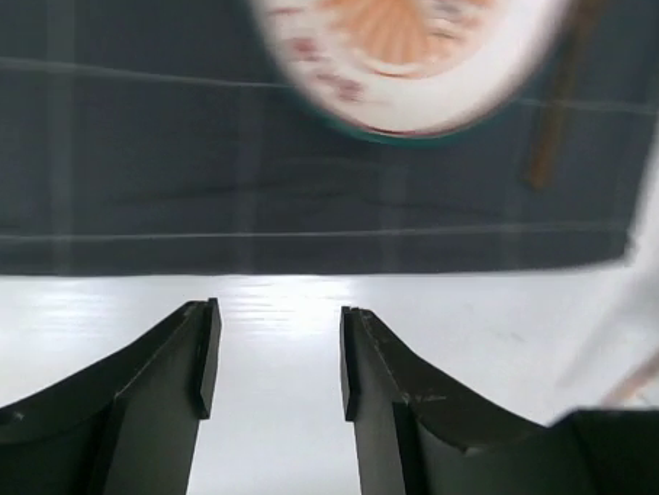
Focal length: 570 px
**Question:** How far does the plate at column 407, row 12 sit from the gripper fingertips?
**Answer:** 24.0 centimeters

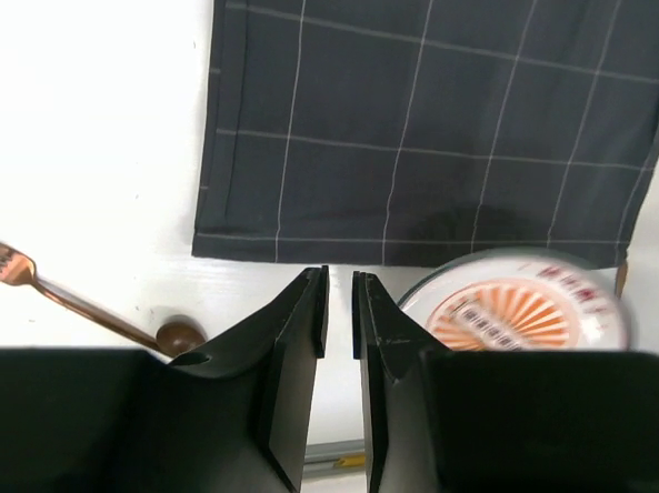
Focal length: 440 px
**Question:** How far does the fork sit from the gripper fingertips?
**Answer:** 30.1 centimeters

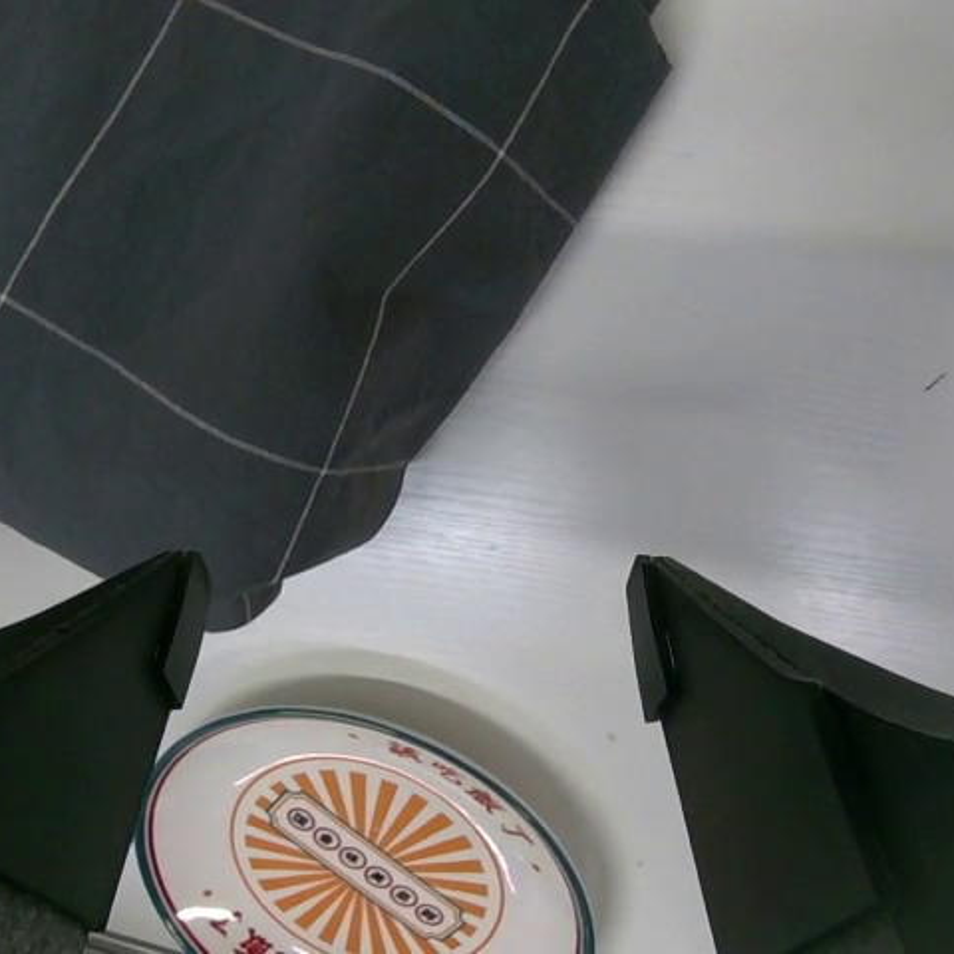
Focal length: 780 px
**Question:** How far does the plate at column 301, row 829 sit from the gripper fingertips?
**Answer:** 24.2 centimeters

